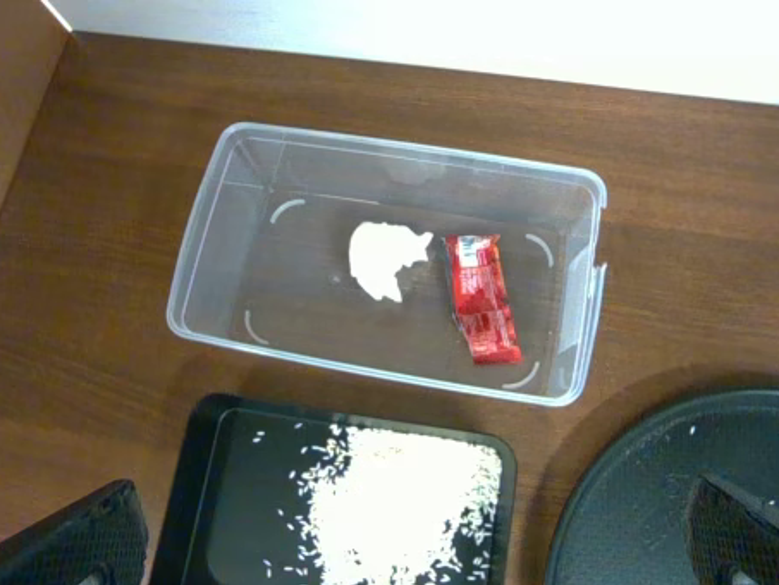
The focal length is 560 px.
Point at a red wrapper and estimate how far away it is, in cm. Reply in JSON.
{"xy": [480, 300], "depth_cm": 50.0}
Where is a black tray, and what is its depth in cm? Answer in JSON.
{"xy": [224, 530], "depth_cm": 47.0}
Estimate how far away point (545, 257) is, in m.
0.520
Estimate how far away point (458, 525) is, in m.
0.461
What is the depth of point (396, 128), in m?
0.571
